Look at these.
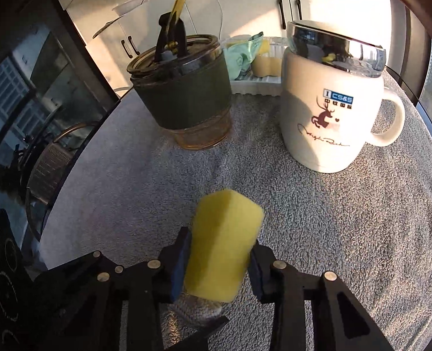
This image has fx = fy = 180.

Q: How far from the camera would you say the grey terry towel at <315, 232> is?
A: Approximately 11.6 centimeters.
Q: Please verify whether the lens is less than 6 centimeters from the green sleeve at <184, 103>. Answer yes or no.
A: No.
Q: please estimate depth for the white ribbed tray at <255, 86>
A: Approximately 21.0 centimeters.
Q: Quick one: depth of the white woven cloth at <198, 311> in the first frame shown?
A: Approximately 10.3 centimeters.
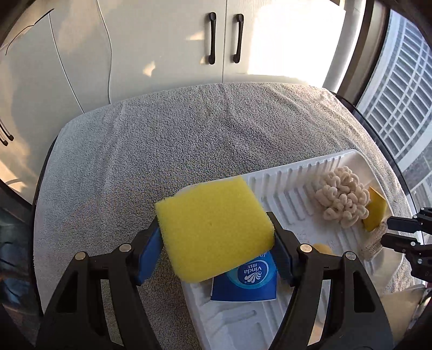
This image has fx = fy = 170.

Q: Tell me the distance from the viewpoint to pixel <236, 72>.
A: Approximately 36.9 centimeters.
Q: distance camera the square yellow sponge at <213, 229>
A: Approximately 9.2 centimeters.
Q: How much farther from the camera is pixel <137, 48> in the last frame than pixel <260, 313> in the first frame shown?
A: 15.6 centimeters.
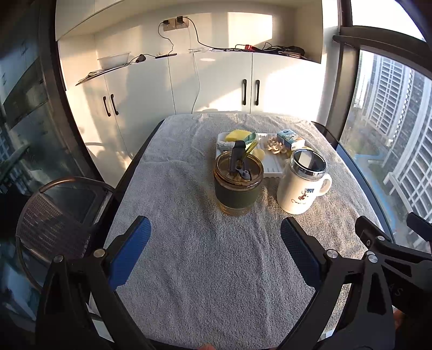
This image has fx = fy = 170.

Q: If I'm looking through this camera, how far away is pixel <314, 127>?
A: Approximately 61.9 centimeters.
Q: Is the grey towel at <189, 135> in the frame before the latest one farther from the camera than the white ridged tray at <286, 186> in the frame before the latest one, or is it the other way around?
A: The grey towel.
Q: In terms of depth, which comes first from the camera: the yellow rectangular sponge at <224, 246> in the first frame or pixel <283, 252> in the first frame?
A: The yellow rectangular sponge at <224, 246> in the first frame.
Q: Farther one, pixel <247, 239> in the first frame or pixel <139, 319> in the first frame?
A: Pixel <247, 239> in the first frame.
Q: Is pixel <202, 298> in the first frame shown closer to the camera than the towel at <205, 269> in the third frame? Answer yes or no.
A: Yes.
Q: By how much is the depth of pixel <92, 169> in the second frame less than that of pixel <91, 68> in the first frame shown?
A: 60.2 centimeters.
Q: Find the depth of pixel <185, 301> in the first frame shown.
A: Approximately 11.0 centimeters.
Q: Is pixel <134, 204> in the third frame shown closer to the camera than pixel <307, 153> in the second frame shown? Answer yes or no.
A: No.
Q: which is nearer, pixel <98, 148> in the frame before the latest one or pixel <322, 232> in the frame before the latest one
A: Pixel <322, 232> in the frame before the latest one.
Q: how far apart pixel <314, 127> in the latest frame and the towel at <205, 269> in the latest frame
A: Approximately 68.5 centimeters.
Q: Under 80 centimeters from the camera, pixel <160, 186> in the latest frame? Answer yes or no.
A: Yes.
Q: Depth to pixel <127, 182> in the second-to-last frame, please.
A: Approximately 17.9 centimeters.
